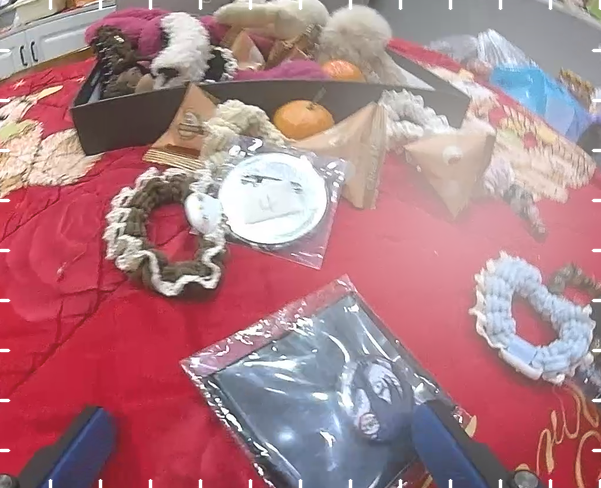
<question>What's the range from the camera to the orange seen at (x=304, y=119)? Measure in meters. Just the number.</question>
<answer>0.215</answer>
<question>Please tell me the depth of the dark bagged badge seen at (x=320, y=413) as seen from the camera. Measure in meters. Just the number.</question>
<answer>0.105</answer>
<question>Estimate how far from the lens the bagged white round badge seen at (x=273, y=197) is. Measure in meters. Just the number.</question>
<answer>0.169</answer>
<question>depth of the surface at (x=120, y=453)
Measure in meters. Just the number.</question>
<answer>0.087</answer>
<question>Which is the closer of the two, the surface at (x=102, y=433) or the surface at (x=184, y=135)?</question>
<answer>surface at (x=102, y=433)</answer>
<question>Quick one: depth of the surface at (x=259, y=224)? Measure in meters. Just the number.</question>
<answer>0.164</answer>
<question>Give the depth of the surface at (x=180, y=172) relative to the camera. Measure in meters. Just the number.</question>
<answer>0.183</answer>
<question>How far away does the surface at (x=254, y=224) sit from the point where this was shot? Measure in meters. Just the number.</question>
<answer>0.164</answer>
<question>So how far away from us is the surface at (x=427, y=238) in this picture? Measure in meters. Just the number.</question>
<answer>0.181</answer>
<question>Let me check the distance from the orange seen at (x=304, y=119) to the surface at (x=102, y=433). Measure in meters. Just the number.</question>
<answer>0.197</answer>
